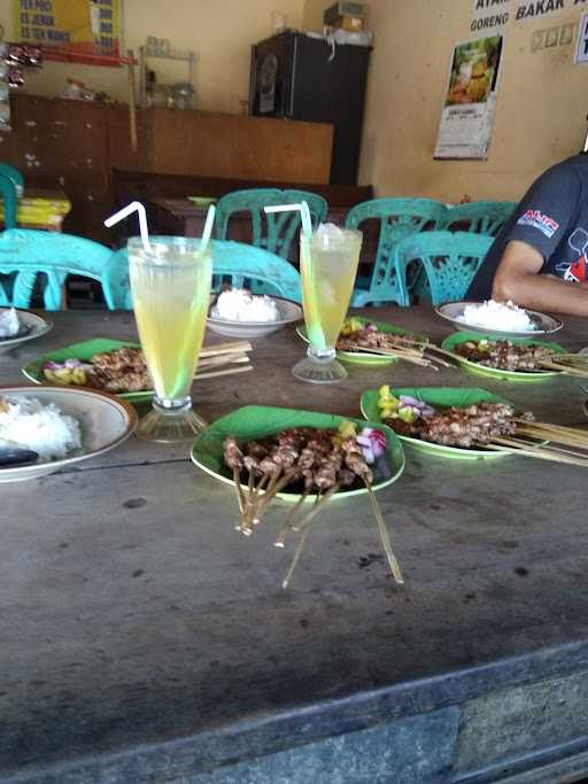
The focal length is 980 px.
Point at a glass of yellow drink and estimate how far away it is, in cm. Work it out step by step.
Pixel: (170, 328)
Opposite edges: (170, 237), (172, 441)
Size in pixels = √((172 - 170)² + (441 - 237)²) = 204 px
Physical size ≈ 20.0 cm
Depth = focal length · physical size / size in pixels = 980 · 20.0 / 204 = 96.1 cm
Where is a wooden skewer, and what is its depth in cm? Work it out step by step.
Pixel: (307, 530)
Opposite edges: (281, 585), (333, 484)
Size in pixels = √((333 - 281)² + (585 - 484)²) = 114 px
Physical size ≈ 9.7 cm
Depth = focal length · physical size / size in pixels = 980 · 9.7 / 114 = 83.4 cm
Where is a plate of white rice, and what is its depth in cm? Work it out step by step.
Pixel: (498, 318)
Opposite edges: (435, 310), (562, 326)
Size in pixels = √((562 - 435)² + (326 - 310)²) = 128 px
Physical size ≈ 19.0 cm
Depth = focal length · physical size / size in pixels = 980 · 19.0 / 128 = 145.5 cm
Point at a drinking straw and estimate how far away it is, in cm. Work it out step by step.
Pixel: (141, 220)
Opposite edges: (118, 210), (151, 246)
Size in pixels = √((151 - 118)² + (246 - 210)²) = 49 px
Physical size ≈ 4.6 cm
Depth = focal length · physical size / size in pixels = 980 · 4.6 / 49 = 92.0 cm
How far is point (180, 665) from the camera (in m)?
0.696
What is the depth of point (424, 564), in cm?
80.8
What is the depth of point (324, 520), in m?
0.853
